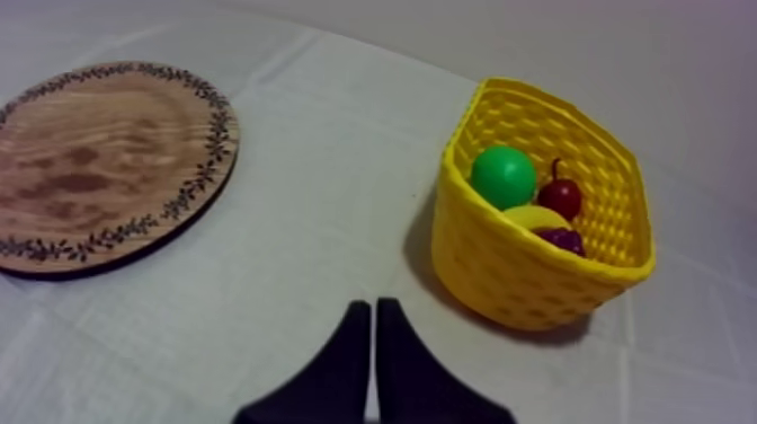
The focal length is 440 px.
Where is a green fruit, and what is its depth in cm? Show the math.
Location: (502, 173)
Endpoints: (481, 153), (528, 200)
Size in pixels = √((528 − 481)² + (200 − 153)²) = 66 px
Actual size ≈ 6.2 cm
Distance from the camera = focal length × actual size / size in pixels = 440 × 6.2 / 66 = 41.3 cm
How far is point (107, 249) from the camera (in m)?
0.271
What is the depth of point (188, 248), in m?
0.304
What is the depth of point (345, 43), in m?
0.598
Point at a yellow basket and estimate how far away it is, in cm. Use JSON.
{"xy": [530, 284], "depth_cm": 28.0}
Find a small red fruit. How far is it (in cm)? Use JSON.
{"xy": [558, 197], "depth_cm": 40.9}
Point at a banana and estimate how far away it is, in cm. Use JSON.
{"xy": [534, 217], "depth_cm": 37.7}
